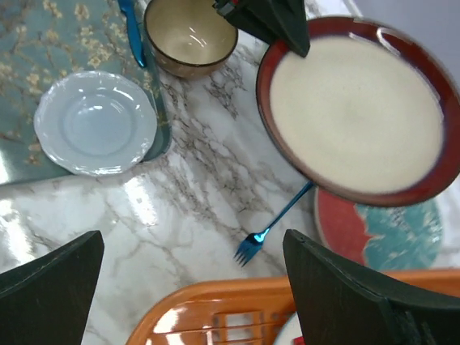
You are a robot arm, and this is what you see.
right of the claw: the blue knife? (yes/no)
No.
Tell me the along-axis distance from the gripper's tips to the blue knife.
About 41.0 centimetres.
